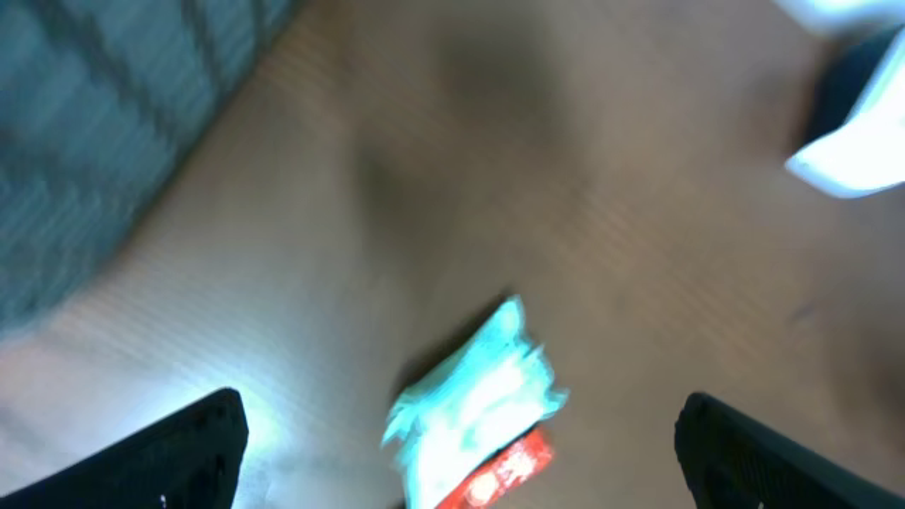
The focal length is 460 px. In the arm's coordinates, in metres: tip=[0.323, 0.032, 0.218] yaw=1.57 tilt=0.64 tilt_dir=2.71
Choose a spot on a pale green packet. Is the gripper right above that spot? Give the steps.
Pale green packet: pixel (485, 395)
Spot straight below the gripper: (355, 342)
Offset right in the image ≈ 0.082 m
Offset up in the image ≈ -0.033 m
Image right, in the arm's axes = (cos(yaw), sin(yaw)) = (cos(1.57), sin(1.57)) = (0.001, 1.000)
Image up, in the arm's axes = (-sin(yaw), cos(yaw)) = (-1.000, 0.001)
Move = offset right × image right + offset up × image up = 0.082 × (0.001, 1.000) + (-0.033) × (-1.000, 0.001) = (0.033, 0.082) m
Goal = tip + move = (0.323, 0.032) + (0.033, 0.082) = (0.356, 0.114) m
Length of the move = √(0.033² + 0.082²) = 0.088 m
Lined up (within 0.02 m)? 0.088 ≥ 0.02, so no
